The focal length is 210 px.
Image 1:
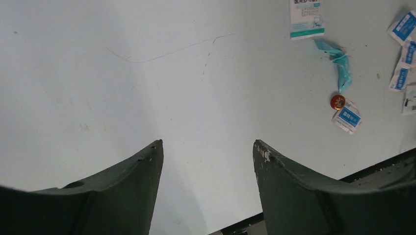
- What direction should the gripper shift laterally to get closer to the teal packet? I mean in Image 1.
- right
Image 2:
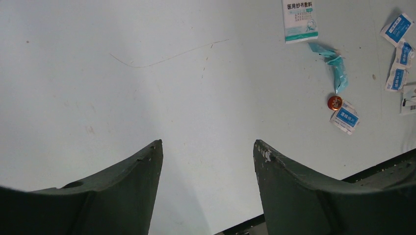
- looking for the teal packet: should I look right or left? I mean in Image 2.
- right
